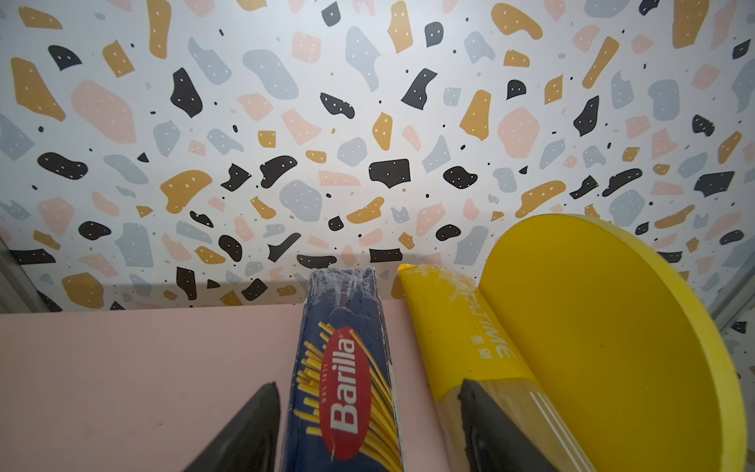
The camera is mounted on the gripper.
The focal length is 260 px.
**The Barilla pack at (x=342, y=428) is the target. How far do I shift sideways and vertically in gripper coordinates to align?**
The gripper should go 1.5 cm to the left and 5.9 cm down.

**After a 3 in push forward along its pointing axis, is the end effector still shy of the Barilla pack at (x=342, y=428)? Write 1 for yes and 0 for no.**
0

